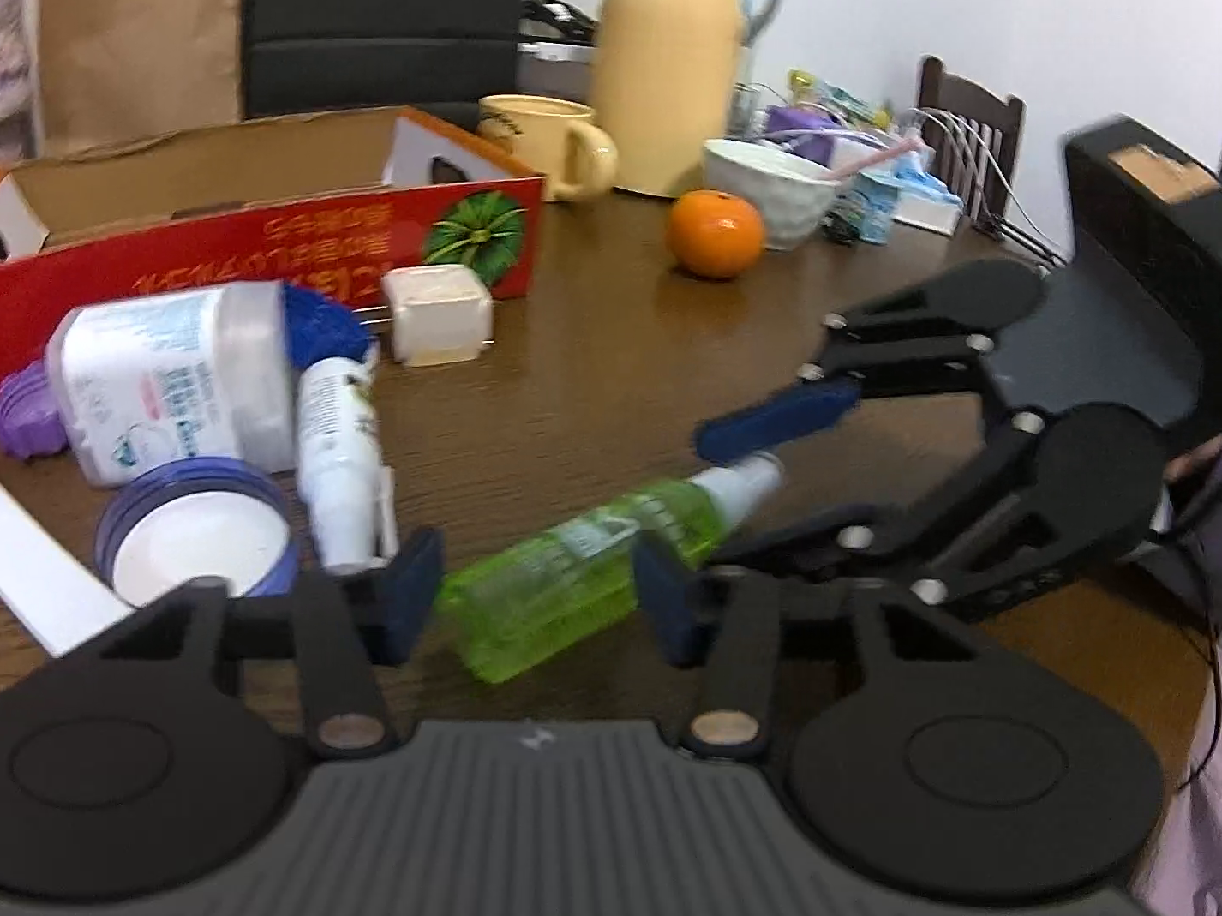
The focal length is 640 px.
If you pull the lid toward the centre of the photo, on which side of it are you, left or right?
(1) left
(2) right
(2)
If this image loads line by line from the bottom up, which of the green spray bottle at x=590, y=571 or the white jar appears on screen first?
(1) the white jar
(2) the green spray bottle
(2)
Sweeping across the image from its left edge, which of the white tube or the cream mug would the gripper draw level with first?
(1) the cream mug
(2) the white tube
(2)
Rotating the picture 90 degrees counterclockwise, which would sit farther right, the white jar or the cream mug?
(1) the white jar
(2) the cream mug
(1)
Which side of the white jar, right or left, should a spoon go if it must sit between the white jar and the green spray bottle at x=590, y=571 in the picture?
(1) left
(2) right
(2)
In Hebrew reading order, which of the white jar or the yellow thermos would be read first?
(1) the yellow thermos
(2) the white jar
(1)
